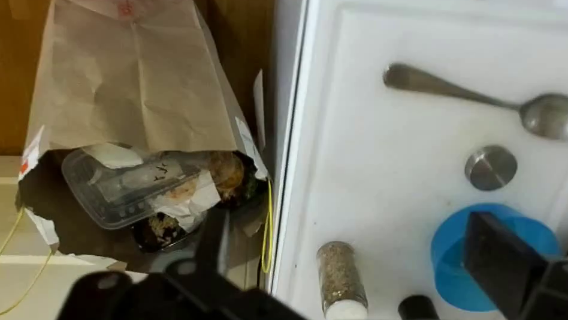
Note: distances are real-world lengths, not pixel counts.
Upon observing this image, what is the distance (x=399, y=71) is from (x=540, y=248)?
0.23 metres

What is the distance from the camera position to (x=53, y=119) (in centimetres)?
50.6

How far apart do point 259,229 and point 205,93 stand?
23.6cm

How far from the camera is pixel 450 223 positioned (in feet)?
1.49

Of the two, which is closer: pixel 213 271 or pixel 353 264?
pixel 213 271

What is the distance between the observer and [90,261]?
58.8cm

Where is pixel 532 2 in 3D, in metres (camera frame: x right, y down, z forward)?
(0.220, -0.139, 0.408)

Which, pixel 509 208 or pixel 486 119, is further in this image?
pixel 509 208

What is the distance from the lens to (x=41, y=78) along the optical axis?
589 millimetres

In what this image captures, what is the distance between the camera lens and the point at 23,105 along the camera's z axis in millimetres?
1435

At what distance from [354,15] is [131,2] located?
498 millimetres

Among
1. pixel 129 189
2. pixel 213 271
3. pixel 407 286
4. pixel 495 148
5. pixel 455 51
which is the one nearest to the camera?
pixel 213 271

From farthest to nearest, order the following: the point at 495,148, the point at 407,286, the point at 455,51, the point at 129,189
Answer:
the point at 129,189
the point at 407,286
the point at 495,148
the point at 455,51

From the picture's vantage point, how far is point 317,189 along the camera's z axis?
1.440ft

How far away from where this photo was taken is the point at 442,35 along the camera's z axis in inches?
14.96

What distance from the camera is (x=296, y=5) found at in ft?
1.53

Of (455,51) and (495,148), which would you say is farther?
(495,148)

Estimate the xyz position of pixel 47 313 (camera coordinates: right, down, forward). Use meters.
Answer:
(-0.493, 0.319, 0.878)

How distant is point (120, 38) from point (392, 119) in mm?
433

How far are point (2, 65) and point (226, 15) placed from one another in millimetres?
739

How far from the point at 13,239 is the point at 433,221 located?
1077 mm

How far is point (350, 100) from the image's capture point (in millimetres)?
401

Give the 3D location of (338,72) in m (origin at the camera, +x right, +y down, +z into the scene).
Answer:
(0.048, -0.076, 0.391)
